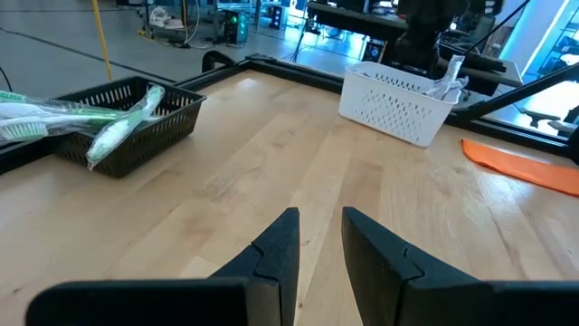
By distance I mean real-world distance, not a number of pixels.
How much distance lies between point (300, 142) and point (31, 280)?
0.33m

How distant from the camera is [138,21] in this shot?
478.8 centimetres

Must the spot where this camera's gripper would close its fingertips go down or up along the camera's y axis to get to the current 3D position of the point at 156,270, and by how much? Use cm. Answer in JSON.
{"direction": "down", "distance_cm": 5.9}

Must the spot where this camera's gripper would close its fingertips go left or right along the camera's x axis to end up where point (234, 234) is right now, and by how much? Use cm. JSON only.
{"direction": "left", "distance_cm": 6.1}

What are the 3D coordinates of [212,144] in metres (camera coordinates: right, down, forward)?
(-0.105, -0.028, 0.385)

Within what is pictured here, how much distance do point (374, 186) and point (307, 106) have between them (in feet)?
0.83

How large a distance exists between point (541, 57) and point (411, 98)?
5.15 m

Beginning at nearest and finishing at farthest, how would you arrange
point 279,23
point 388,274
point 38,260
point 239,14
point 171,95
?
point 388,274 < point 38,260 < point 171,95 < point 239,14 < point 279,23

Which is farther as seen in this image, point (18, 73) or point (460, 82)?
point (18, 73)

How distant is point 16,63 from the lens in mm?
2554

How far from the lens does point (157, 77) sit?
9.516 ft

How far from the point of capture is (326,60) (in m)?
4.21

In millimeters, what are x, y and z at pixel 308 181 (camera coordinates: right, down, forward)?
(21, 19, 354)

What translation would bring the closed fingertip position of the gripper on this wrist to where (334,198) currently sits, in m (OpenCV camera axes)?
(0.038, 0.018, 0.223)

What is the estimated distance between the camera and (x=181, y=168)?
0.33 metres

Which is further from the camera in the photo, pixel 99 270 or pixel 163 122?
pixel 163 122

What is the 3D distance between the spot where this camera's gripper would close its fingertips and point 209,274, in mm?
149

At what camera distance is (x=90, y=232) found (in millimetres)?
235

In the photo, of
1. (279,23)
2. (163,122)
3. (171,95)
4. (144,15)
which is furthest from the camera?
(279,23)

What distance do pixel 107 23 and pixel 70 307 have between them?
18.264 ft

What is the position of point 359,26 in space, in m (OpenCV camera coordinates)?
(0.243, -0.500, 1.047)

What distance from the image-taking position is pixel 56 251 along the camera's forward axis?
21.5 cm

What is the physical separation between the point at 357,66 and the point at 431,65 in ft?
0.51

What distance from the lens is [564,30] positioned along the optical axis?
391.0 cm

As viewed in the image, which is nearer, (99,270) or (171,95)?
(99,270)

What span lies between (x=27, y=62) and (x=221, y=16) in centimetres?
266.5

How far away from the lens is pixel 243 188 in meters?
0.32
